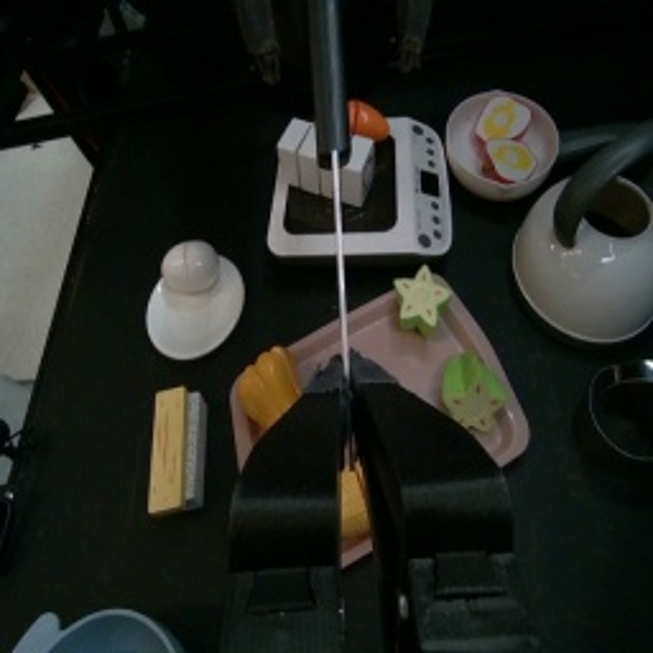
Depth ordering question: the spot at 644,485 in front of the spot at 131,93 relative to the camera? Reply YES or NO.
YES.
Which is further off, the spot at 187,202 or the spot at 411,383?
Farther: the spot at 187,202
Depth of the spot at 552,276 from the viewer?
Roughly 13.7 inches.
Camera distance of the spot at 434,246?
Around 15.9 inches.
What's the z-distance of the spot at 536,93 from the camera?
Roughly 20.5 inches.
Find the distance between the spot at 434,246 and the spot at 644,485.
8.9 inches
